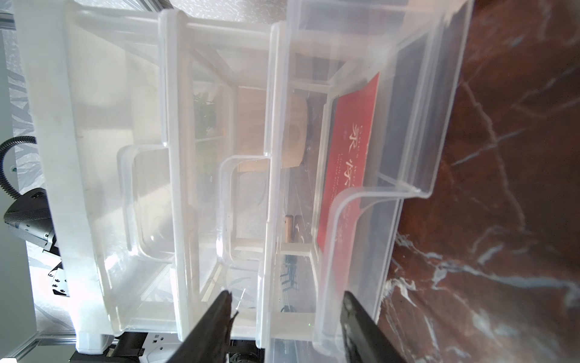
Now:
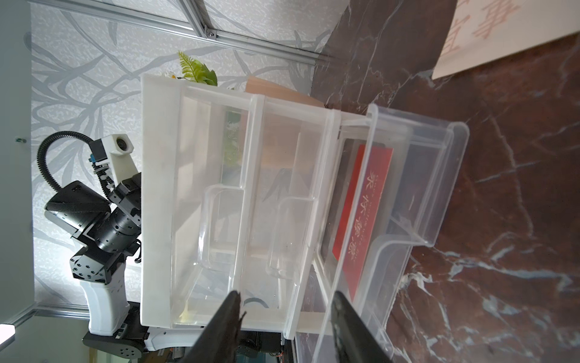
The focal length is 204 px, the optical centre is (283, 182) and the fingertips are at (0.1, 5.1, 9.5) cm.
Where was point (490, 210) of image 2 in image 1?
[471, 198]
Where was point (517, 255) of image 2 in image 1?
[508, 256]
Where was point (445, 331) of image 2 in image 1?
[433, 352]
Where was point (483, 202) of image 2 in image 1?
[462, 190]
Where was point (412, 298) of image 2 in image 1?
[397, 308]
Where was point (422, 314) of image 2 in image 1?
[408, 328]
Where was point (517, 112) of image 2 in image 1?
[493, 70]
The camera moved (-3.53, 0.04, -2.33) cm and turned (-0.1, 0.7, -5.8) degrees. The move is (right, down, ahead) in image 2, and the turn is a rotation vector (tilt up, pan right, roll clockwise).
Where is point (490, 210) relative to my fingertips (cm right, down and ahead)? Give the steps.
In image 1: (471, 198)
Lens distortion: small
With the camera's turn undone = (471, 198) rotated by (0.1, -0.7, 5.8) degrees = (464, 216)
Parallax in x = 464 - 490 = -26 px
Pixels from centre = 464 - 283 = 181 px
Depth = (focal length * move right - pixels from centre * move ahead) / parallax = (204 * (-3.53) - 181 * (-2.33)) / (-26) = (-720.12 - (-421.73)) / (-26) = -298.39 / (-26) = 11.5 cm
Right of the camera: about 11.7 cm
Down from the camera: about 1.4 cm
Offset = (right, down, depth) - fingertips = (11.7, 1.4, 11.5) - (0.1, 5.1, 9.5) = (11.6, -3.7, 2.0) cm
Is that point where the fingertips would close? no
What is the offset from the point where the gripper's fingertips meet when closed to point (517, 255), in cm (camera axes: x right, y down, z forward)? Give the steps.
In image 1: (508, 256)
Lens distortion: small
With the camera's turn undone = (508, 256) rotated by (0.1, -0.7, 5.8) degrees = (494, 277)
Parallax in x = 494 - 517 = -23 px
Pixels from centre = 494 - 283 = 211 px
Depth = (focal length * move right - pixels from centre * move ahead) / parallax = (204 * (-3.53) - 211 * (-2.33)) / (-23) = (-720.12 - (-491.63)) / (-23) = -228.49 / (-23) = 9.9 cm
Right of the camera: about 11.4 cm
Down from the camera: about 3.3 cm
Offset = (right, down, depth) - fingertips = (11.4, 3.3, 9.9) - (0.1, 5.1, 9.5) = (11.3, -1.8, 0.4) cm
Is that point where the fingertips would close? no
